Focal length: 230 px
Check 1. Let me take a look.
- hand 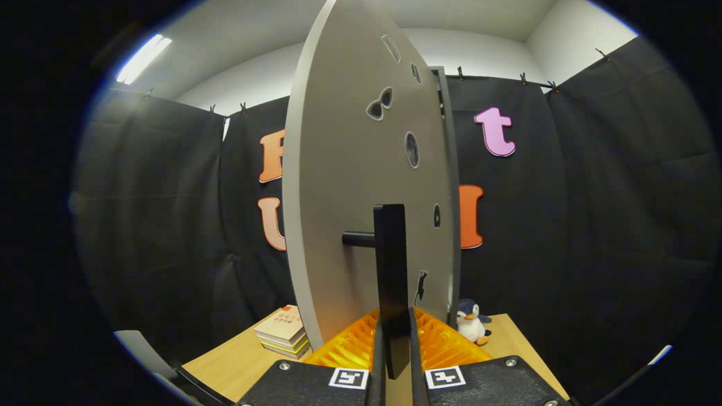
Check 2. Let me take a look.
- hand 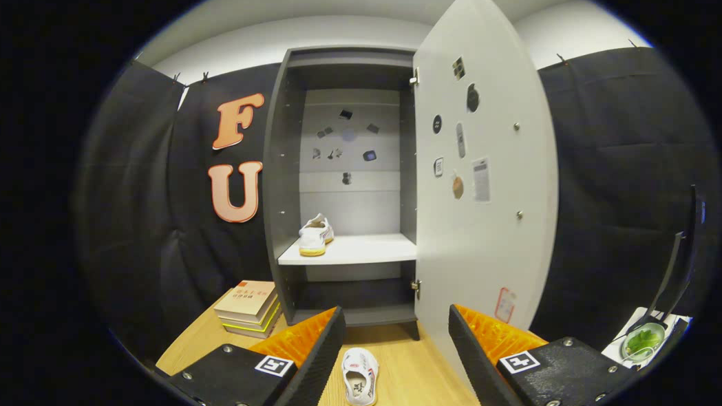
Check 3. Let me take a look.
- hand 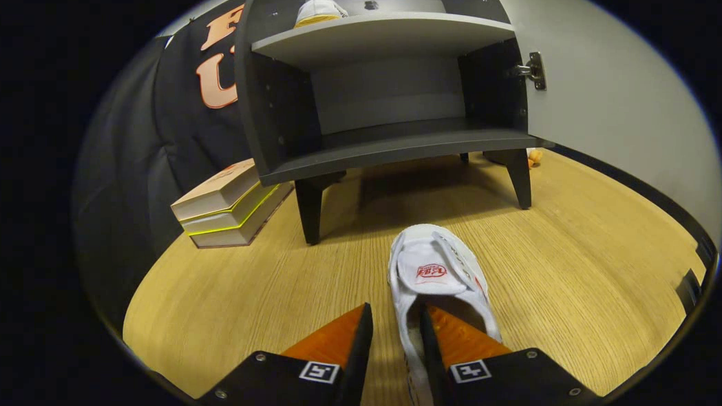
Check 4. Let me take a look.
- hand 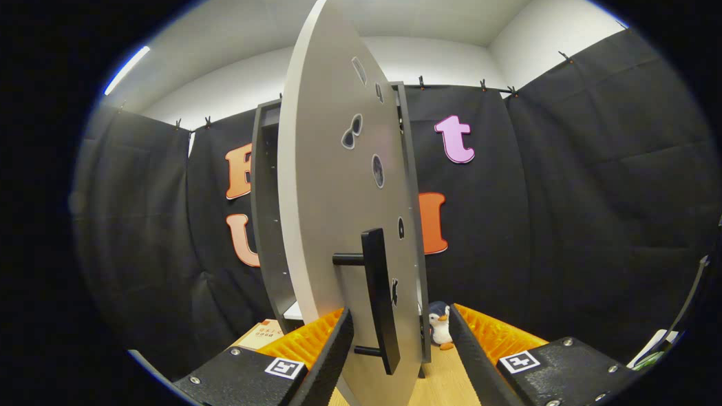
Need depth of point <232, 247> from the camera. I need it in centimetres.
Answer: ~98.6 centimetres
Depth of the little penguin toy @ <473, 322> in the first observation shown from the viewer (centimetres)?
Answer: ~52.4 centimetres
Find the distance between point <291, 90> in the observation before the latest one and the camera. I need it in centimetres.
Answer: ~31.1 centimetres
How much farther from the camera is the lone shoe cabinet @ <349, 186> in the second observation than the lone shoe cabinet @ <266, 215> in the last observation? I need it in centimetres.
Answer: 22.2 centimetres
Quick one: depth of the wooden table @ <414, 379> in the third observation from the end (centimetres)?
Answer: ~34.6 centimetres
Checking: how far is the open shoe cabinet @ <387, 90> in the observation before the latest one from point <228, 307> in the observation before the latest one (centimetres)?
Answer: ~51.8 centimetres
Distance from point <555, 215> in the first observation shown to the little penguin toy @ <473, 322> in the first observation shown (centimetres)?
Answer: ~61.7 centimetres
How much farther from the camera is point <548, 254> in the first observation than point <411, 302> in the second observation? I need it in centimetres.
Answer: 13.4 centimetres
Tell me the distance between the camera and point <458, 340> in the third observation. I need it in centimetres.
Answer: ~8.6 centimetres
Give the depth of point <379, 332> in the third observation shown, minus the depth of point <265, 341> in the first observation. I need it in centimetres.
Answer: -40.7 centimetres
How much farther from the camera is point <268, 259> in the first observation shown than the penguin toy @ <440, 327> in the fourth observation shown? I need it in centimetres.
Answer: 46.9 centimetres
